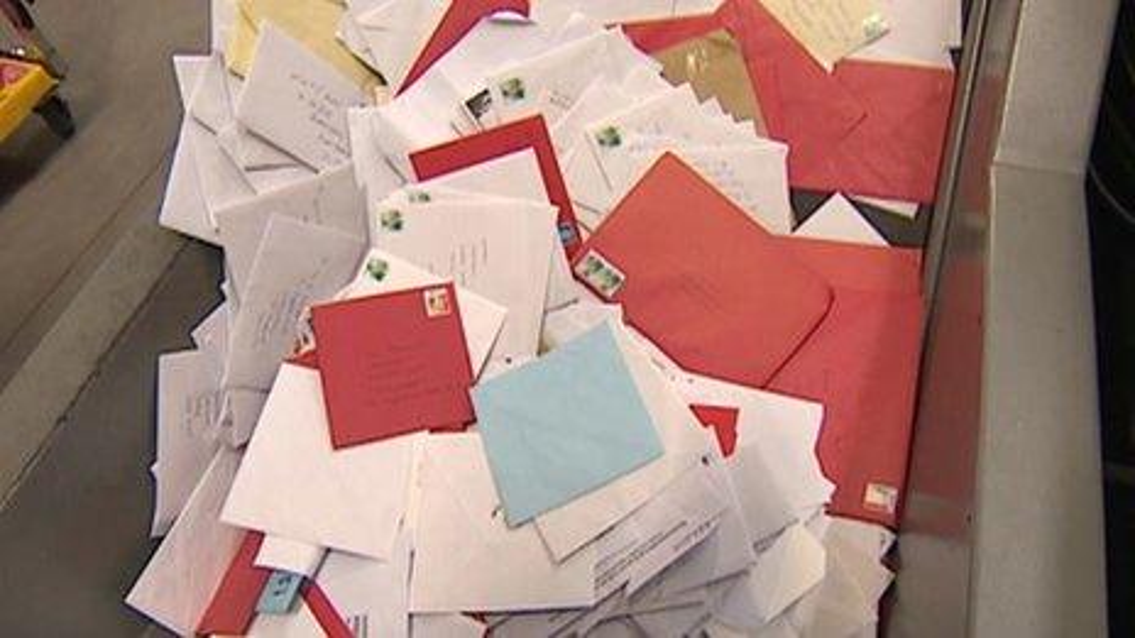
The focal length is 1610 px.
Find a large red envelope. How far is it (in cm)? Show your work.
Location: (862, 372)
Edges: (859, 248), (864, 519)
Size in pixels = √((864 - 859)² + (519 - 248)²) = 271 px
Actual size ≈ 25.4 cm
Depth = focal length · actual size / size in pixels = 1610 · 25.4 / 271 = 150.9 cm
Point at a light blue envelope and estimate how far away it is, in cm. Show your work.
Location: (563, 426)
Edges: (497, 485), (627, 367)
Size in pixels = √((627 - 497)² + (485 - 367)²) = 176 px
Actual size ≈ 14.9 cm
Depth = focal length · actual size / size in pixels = 1610 · 14.9 / 176 = 136.3 cm
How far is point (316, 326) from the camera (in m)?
1.419
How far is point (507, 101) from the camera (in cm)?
161.7
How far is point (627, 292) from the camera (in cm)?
152.1
